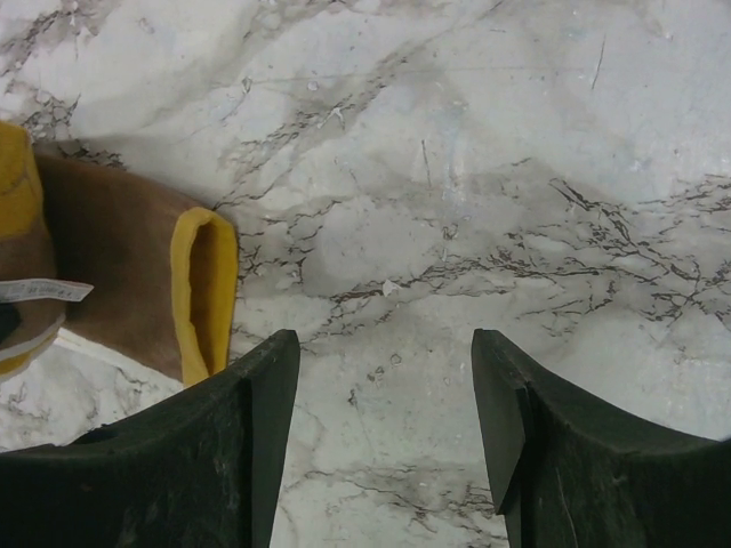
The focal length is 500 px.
The spot at pixel <669, 145> is how far from the spot at pixel <360, 104>?
A. 885 mm
B. 258 mm
C. 140 mm
D. 478 mm
Answer: C
what's the real distance the spot at pixel <126, 414> to the spot at pixel <596, 277>
A. 215 mm
B. 474 mm
C. 319 mm
Answer: C
distance from camera to the spot at pixel <360, 104>?
A. 432 mm
B. 765 mm
C. 244 mm
Answer: C
